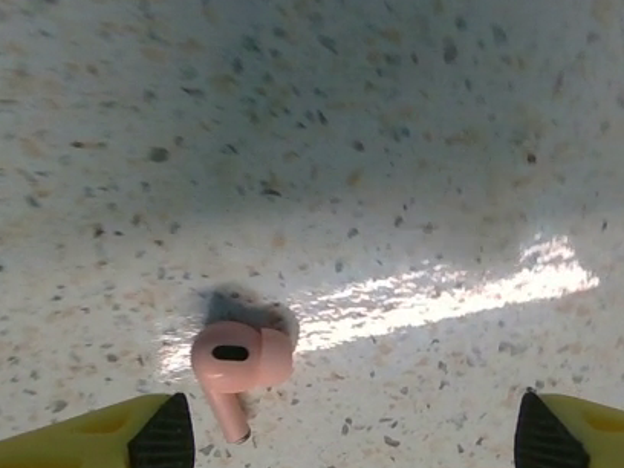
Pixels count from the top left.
Report the depth value at pixel 297,141. Give it in metres.

Roughly 0.122 m.

I need to know: is pixel 147,107 over 0.3 m from the camera?

no

For this image, determine the depth of pixel 488,450. Give it in metres.

Around 0.145 m.

What depth would a depth sensor at the camera report for pixel 585,101 in metres?

It's about 0.114 m away.

Please tell me the depth of pixel 332,321 as seen from the camera. Give it in metres.

Looks like 0.136 m.

I'd like the distance from the camera to pixel 476,380. Give it in metres.

The camera is 0.138 m from pixel 476,380.

